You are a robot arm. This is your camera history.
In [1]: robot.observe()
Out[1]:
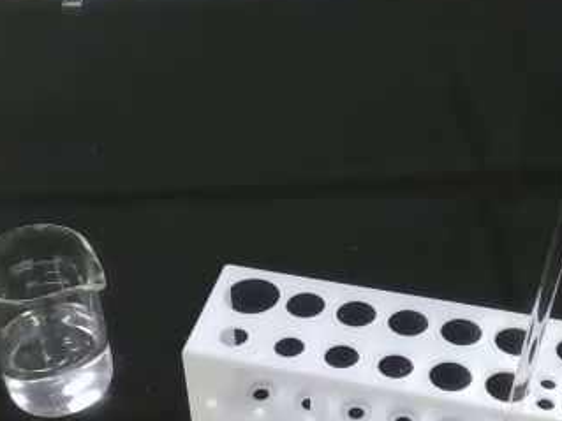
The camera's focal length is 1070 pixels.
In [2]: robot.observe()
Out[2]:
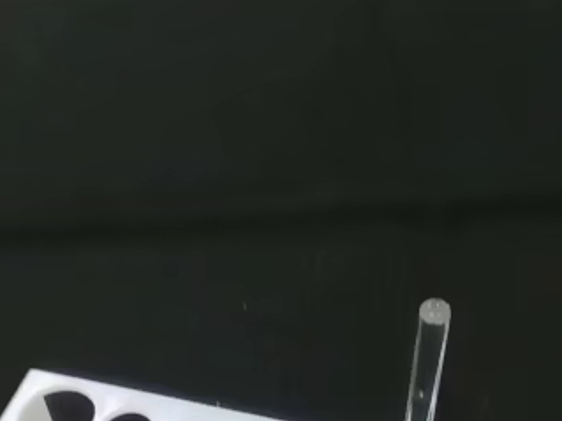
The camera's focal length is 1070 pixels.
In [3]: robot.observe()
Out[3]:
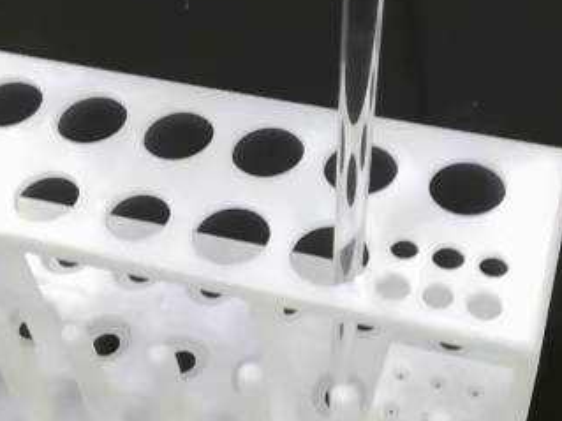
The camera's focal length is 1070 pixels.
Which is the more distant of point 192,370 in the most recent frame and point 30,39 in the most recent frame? Point 30,39 in the most recent frame
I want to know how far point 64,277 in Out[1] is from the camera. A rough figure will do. Around 651 mm
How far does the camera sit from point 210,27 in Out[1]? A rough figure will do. Around 1000 mm
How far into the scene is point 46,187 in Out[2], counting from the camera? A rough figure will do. Around 688 mm
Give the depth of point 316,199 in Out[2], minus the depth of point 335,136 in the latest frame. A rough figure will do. 341 mm
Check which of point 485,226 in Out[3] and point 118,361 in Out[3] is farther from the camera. Point 118,361 in Out[3]
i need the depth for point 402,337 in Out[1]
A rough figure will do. Around 564 mm
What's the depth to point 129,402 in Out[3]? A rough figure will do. Around 364 mm
